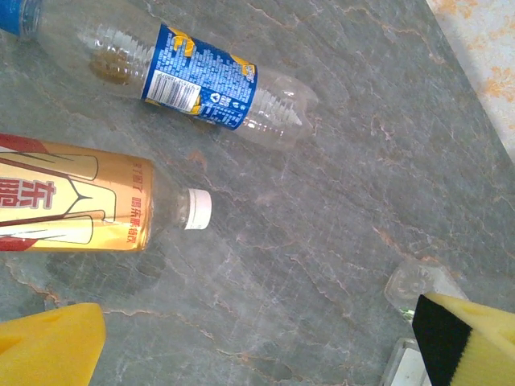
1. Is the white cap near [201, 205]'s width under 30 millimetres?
Yes
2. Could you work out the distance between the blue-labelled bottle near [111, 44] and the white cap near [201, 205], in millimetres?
Roughly 123 millimetres
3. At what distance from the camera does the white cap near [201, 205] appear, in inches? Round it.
Roughly 9 inches
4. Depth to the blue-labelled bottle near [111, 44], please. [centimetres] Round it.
Roughly 21 centimetres
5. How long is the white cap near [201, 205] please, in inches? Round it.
Roughly 1 inch
